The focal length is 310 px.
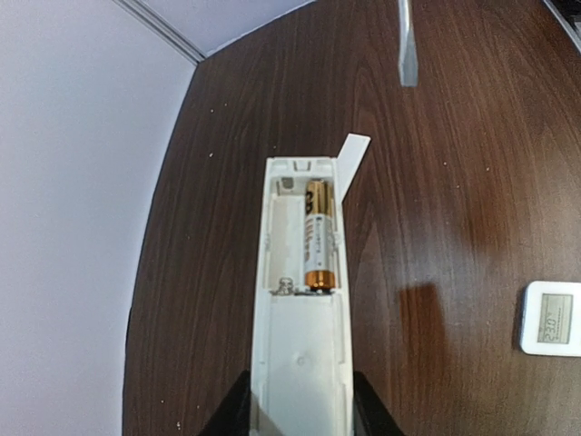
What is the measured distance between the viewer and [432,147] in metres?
0.278

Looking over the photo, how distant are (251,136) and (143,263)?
294mm

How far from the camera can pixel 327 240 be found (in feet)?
0.331

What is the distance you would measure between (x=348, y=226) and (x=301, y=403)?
238mm

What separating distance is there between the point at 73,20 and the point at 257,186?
57.2cm

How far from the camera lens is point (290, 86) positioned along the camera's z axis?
1.409 ft

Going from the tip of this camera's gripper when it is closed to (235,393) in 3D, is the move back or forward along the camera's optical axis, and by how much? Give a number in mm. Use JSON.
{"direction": "back", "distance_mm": 17}

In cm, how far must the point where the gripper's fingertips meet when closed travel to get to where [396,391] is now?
17.7

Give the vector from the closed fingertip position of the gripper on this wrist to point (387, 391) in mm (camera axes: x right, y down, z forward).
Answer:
(75, 88, 135)

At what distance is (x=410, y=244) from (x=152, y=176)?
20.82 inches

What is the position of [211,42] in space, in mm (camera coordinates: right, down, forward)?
(-215, -457, 644)

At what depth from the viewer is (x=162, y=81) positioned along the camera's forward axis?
61.3cm

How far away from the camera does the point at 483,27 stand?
28.0 centimetres

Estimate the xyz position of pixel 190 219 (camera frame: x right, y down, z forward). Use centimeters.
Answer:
(-16.8, -1.1, 45.2)

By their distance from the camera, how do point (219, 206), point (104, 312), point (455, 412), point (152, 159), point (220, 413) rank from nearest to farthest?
point (220, 413), point (455, 412), point (219, 206), point (104, 312), point (152, 159)

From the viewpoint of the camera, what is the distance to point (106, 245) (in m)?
0.490

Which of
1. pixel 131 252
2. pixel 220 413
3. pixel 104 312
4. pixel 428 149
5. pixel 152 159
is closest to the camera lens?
pixel 220 413

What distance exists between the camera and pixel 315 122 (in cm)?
37.4

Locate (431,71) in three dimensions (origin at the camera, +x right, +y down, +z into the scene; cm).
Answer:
(15.6, -18.2, 30.4)

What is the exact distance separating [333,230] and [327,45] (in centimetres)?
42.4

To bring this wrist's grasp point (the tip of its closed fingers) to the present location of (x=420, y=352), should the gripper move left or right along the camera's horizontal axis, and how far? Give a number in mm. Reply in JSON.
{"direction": "right", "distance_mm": 100}

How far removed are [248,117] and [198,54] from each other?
0.390 m

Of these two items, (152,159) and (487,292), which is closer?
(487,292)

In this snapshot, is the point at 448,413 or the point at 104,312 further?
the point at 104,312

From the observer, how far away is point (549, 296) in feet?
0.558

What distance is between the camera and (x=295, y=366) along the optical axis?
0.260 ft
